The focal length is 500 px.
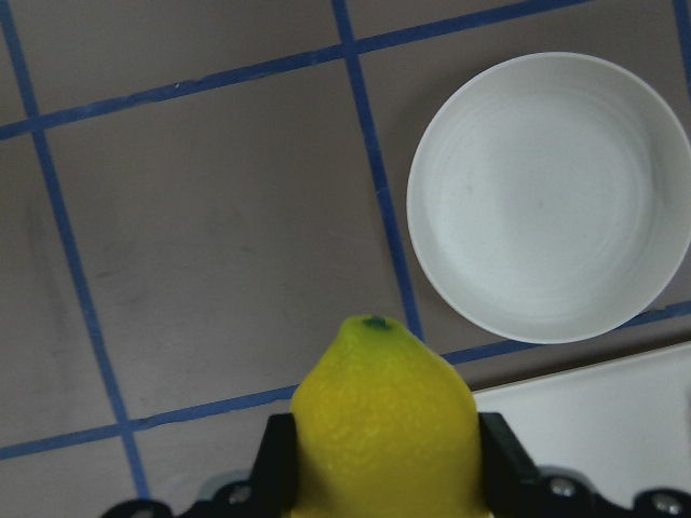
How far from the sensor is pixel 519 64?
33.3cm

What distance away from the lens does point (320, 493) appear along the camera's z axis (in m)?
0.135

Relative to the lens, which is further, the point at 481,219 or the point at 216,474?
the point at 216,474

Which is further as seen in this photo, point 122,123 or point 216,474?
point 216,474

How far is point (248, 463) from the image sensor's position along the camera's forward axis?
39.2cm

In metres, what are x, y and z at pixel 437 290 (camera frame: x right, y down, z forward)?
(0.062, 0.022, 0.347)

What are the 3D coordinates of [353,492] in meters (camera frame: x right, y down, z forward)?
(0.002, 0.061, 0.131)

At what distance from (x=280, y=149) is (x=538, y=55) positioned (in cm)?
18.6

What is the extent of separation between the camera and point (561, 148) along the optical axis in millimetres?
359

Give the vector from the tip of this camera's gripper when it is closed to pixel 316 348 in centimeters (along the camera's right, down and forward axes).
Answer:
(-3.5, 1.0, 22.1)

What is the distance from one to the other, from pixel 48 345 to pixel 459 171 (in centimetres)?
33.6

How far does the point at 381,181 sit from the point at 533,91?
0.403ft

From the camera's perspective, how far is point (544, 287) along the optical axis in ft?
1.215

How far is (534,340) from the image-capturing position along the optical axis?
13.86 inches

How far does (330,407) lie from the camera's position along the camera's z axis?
140 millimetres

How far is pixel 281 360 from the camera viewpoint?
1.255ft

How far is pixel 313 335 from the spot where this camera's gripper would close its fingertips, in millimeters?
223

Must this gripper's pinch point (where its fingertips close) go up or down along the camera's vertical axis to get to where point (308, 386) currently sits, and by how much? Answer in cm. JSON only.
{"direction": "up", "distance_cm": 1.9}

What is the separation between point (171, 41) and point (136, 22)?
0.092 feet

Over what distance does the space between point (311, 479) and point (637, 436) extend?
1.133 ft

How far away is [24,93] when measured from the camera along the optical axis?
0.364 metres

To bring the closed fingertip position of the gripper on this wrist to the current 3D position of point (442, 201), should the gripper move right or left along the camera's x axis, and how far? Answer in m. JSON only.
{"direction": "right", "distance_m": 0.056}

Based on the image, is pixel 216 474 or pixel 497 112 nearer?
pixel 497 112

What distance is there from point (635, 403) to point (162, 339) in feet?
1.187

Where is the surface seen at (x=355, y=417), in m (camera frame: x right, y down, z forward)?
(0.002, 0.043, 0.135)
